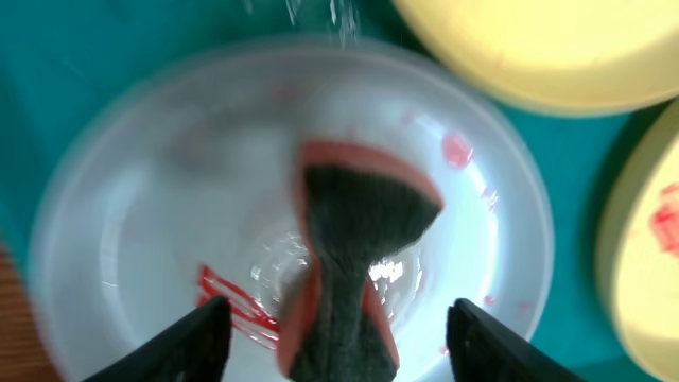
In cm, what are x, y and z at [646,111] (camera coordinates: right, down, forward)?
(13.4, -3.5, 14.9)

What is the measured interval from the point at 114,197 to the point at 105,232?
0.015 m

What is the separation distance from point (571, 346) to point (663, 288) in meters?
0.056

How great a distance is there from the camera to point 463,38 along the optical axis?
12.1cm

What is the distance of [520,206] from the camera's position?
0.509ft

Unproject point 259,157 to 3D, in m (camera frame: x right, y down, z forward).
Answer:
(-0.032, -0.013, 0.134)

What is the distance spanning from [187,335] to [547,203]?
15.6 centimetres

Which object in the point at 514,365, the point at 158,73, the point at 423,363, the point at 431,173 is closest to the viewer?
the point at 514,365

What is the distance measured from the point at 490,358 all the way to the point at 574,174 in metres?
0.120

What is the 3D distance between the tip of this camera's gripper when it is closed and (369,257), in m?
0.029

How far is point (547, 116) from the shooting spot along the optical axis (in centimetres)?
14.4

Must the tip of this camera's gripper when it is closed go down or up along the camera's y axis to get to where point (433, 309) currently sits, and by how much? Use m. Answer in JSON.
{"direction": "down", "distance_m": 0.024}

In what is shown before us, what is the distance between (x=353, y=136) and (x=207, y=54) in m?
0.060

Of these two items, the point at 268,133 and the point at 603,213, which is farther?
the point at 603,213

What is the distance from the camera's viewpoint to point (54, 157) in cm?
12.3

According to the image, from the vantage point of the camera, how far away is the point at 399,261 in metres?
0.157

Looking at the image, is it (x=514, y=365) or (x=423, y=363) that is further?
(x=423, y=363)

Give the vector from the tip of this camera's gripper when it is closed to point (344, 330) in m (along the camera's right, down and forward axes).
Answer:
(0.002, 0.017, 0.032)

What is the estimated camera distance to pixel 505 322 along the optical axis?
0.567 feet

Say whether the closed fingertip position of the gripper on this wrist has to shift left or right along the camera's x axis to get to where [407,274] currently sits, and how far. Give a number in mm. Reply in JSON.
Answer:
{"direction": "right", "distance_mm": 32}

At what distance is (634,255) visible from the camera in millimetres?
171

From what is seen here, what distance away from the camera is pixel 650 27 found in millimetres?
134

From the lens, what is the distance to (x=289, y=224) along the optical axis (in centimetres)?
14.4

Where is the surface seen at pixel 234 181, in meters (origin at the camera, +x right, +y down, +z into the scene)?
(-0.042, -0.004, 0.135)

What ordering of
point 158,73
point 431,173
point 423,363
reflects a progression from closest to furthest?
point 158,73 < point 431,173 < point 423,363

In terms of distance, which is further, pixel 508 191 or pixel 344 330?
pixel 508 191

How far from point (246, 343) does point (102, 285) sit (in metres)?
0.065
